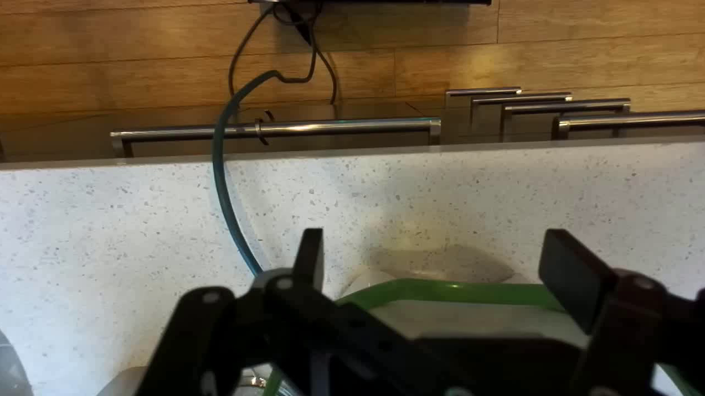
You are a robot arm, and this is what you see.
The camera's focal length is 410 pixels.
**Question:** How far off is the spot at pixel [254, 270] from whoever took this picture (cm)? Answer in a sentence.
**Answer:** The z-distance from the camera to the spot at pixel [254, 270] is 35.4 cm.

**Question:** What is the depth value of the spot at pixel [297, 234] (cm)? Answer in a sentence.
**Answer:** The distance from the camera to the spot at pixel [297, 234] is 35.6 cm.

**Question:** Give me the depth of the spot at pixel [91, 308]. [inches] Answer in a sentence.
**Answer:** Along the camera's viewing axis, the spot at pixel [91, 308] is 15.1 in out.

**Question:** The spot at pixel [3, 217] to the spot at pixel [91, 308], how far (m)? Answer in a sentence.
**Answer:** distance from the spot at pixel [3, 217] to the spot at pixel [91, 308] is roughly 0.109 m

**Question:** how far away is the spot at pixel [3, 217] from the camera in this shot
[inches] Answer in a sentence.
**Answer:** In this image, the depth of the spot at pixel [3, 217] is roughly 13.9 in.

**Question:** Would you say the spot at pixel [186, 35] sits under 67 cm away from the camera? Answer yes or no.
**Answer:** no

